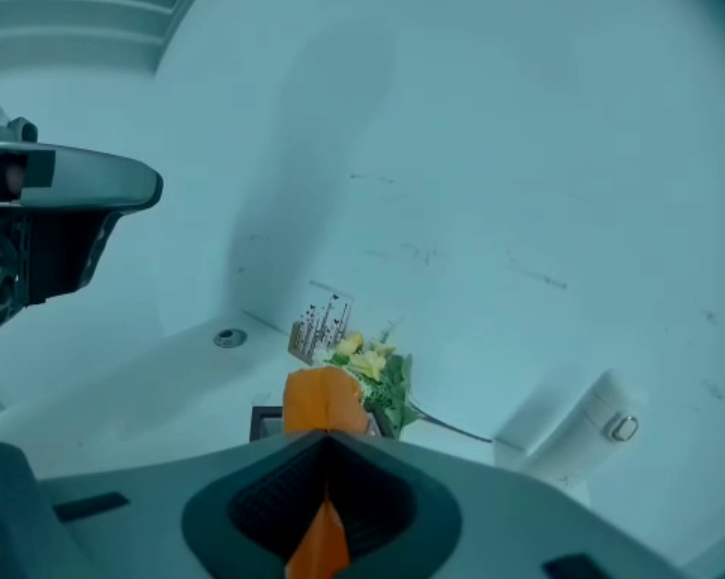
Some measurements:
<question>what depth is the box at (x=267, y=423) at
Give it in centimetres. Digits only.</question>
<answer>16.5</answer>
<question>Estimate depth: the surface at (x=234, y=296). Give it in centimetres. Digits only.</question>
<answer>49.7</answer>
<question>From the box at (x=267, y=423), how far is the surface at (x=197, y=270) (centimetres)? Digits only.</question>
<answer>56.4</answer>
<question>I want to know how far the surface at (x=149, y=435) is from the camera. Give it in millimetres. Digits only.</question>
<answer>176</answer>
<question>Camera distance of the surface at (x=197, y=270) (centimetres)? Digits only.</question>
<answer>54.0</answer>
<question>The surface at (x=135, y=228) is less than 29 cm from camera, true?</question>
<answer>no</answer>
